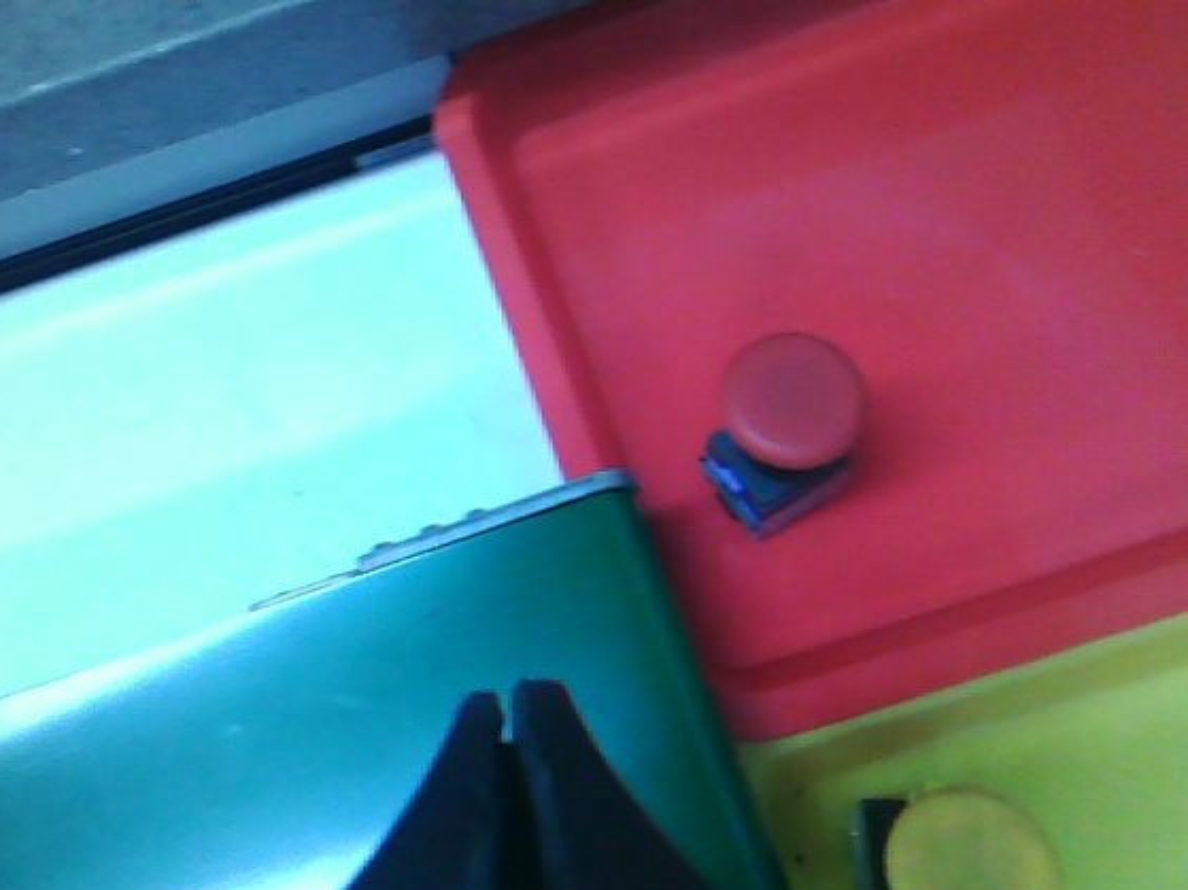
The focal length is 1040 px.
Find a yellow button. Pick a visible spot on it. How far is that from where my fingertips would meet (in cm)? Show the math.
Where the fingertips would meet: pixel (528, 772), depth: about 11.7 cm
Yellow button: pixel (972, 869), depth: about 23.8 cm
Forward = object depth - fingertip depth = 23.8 - 11.7 = 12.1 cm
Right of the fingertips: about 10.3 cm
Down from the fingertips: about 5.5 cm
Straight-line distance = sqrt(forward^2 + right^2 + down^2) = sqrt(12.1^2 + 10.3^2 + 5.5^2) = 16.8 cm
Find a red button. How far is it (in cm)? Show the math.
Pixel: (793, 387)
Edges: (725, 401), (863, 401)
Size in the image = 863 - 725 = 138 px
Physical size: about 3.5 cm
Depth = focal length * physical size / size in the image = 1040 * 3.5 / 138 = 26.4 cm
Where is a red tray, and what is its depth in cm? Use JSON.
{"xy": [940, 185], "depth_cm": 36.9}
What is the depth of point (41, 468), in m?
0.387
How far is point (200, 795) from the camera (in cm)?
27.2
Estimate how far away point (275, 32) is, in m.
0.319
